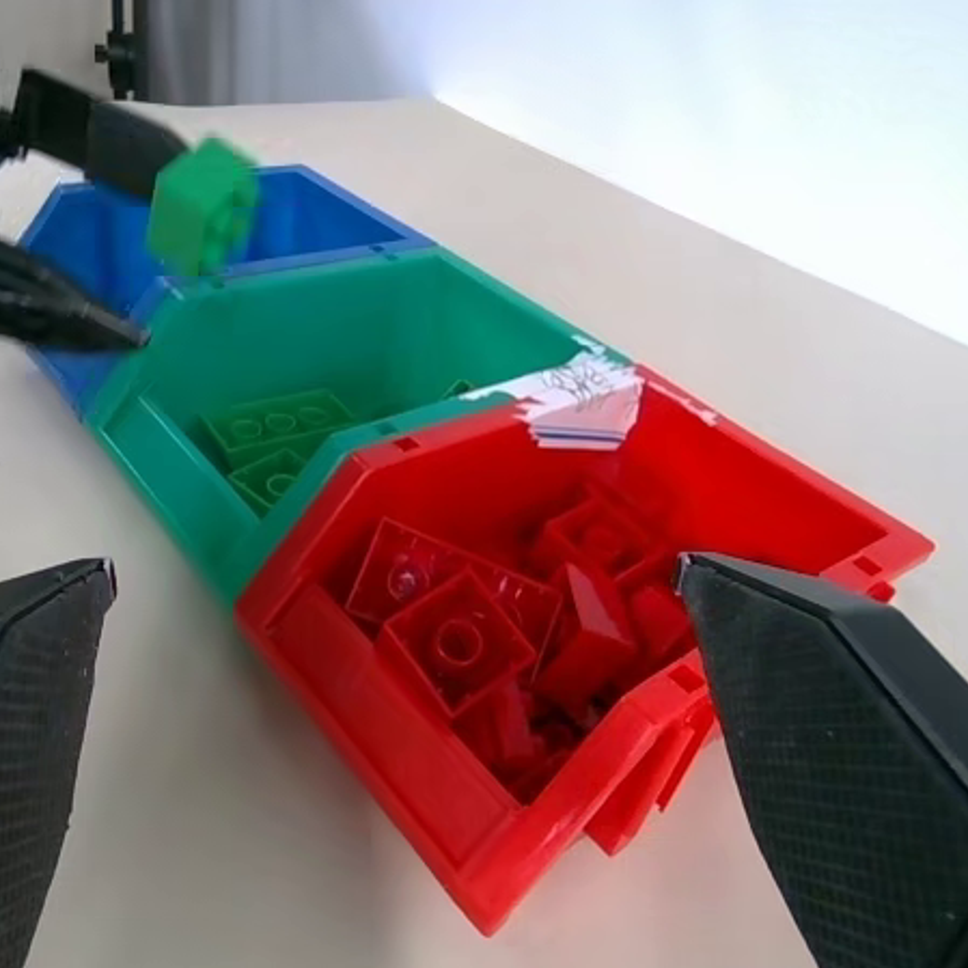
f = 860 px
[INFO] required jaw opening for the small green studded plastic brick located at <205, 188>: 3.0 centimeters
[INFO] foreground pick, the small green studded plastic brick located at <205, 188> vs the blue bin located at <311, 225>: The small green studded plastic brick
[INFO] the green block located at <386, 300> z-depth: 38.0 centimeters
